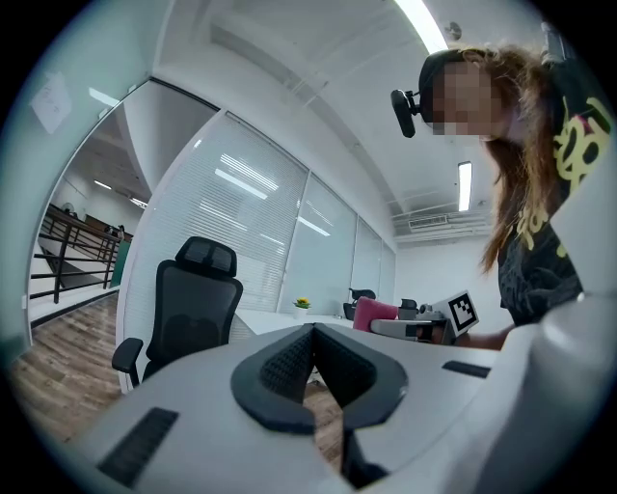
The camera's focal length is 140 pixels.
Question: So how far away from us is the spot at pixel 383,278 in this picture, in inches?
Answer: roughly 109.0 inches

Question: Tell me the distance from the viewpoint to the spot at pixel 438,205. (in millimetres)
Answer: roughly 2680 millimetres

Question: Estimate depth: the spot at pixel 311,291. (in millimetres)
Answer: roughly 1448 millimetres

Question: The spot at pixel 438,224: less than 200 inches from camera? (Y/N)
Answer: Y

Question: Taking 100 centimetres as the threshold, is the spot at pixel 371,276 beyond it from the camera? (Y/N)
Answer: Y

